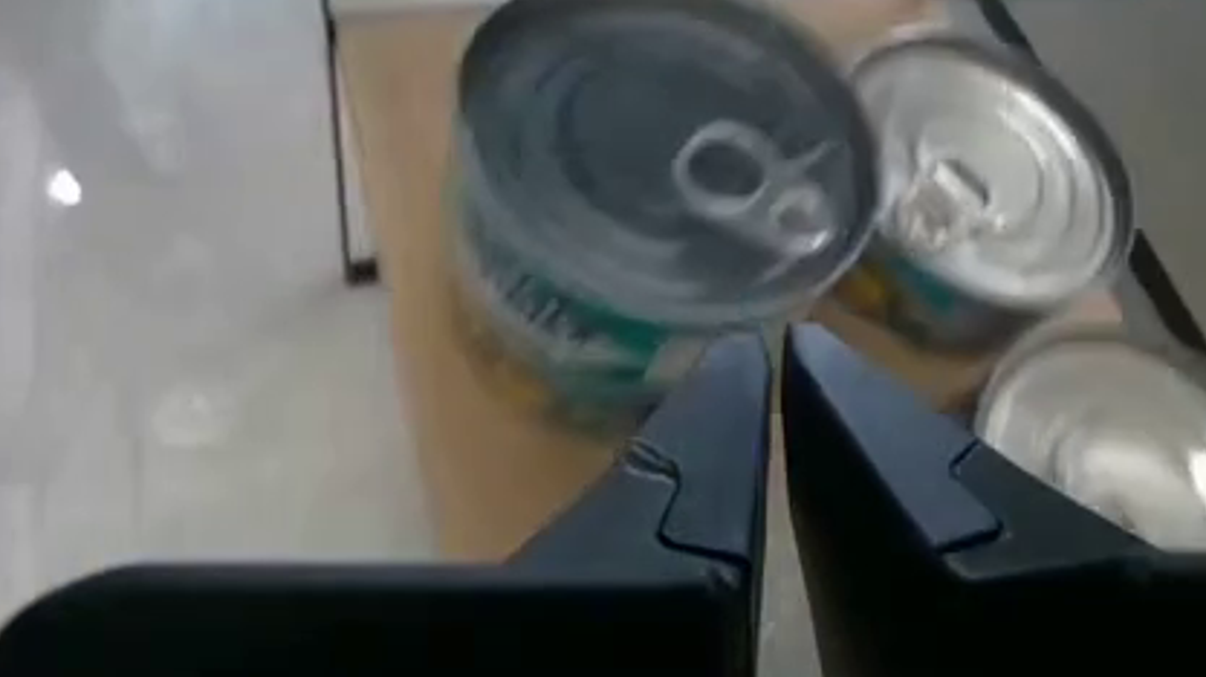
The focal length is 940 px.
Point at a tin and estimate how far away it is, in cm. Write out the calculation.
Location: (663, 140)
Edge pixels: (463, 284), (819, 47)
Span in pixels = sqrt((819 - 463)^2 + (284 - 47)^2) = 428 px
Physical span ≈ 9.0 cm
Depth = focal length * physical span / span in pixels = 940 * 9.0 / 428 = 19.8 cm
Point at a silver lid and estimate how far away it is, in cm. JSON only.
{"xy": [1106, 418], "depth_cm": 21.3}
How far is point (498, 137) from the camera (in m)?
0.171
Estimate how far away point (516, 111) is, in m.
0.175
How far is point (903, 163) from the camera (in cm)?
23.8
